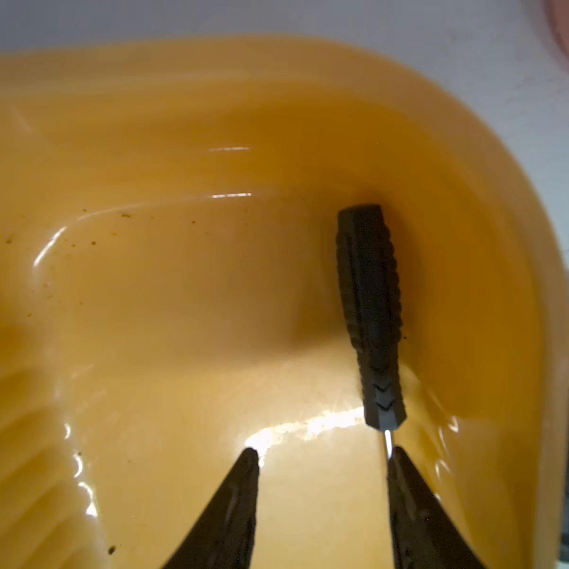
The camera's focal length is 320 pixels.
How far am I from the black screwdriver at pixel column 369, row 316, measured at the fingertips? Around 4.4 cm, I'd say.
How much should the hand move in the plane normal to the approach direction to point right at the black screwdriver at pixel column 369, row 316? Go 1.5 cm to the right and 3.7 cm up.
